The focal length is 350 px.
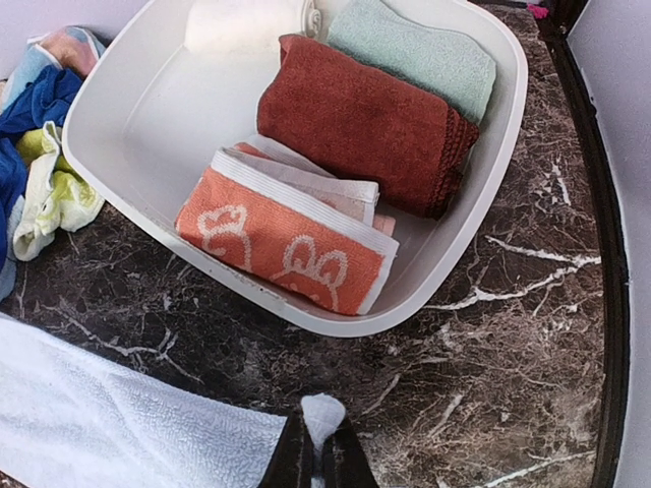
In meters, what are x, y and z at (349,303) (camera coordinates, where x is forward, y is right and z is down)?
(0.202, 0.020, 0.035)

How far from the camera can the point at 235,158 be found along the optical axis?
0.213 meters

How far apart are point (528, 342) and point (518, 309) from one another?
1.12 inches

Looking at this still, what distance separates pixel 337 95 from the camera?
215mm

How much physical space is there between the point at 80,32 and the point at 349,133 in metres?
0.413

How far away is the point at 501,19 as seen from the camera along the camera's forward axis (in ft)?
0.964

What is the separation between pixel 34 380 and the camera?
0.276 meters

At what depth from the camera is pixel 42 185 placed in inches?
11.65

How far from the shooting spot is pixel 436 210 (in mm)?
236

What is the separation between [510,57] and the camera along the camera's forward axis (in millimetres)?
206

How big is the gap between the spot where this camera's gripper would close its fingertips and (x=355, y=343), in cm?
17.0

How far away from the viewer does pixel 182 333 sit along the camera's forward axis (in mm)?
282

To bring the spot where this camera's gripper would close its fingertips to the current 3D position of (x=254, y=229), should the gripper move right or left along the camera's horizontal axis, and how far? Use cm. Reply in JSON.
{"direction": "left", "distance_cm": 3.8}

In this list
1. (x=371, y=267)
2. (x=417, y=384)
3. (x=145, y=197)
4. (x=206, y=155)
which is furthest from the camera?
(x=206, y=155)

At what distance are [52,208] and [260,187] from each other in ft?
0.867

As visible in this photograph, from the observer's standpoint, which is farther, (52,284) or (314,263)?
(52,284)

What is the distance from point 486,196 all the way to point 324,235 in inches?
3.87

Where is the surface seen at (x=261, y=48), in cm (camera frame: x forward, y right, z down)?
(29.6, -5.2, -18.9)

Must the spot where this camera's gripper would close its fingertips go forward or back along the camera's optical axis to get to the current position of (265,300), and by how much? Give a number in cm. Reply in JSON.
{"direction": "forward", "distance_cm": 10.0}

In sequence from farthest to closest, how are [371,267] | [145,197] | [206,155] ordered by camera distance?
[206,155], [145,197], [371,267]

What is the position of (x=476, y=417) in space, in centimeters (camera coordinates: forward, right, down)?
(23.2, 12.6, 13.6)

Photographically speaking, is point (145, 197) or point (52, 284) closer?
point (145, 197)

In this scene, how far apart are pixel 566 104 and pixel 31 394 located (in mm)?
651

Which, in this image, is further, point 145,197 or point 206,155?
point 206,155

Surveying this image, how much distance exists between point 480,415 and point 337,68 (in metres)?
0.279

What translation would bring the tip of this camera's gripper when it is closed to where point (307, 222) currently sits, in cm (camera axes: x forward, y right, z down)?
(10.9, -0.5, -6.5)

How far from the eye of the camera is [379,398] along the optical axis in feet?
0.813
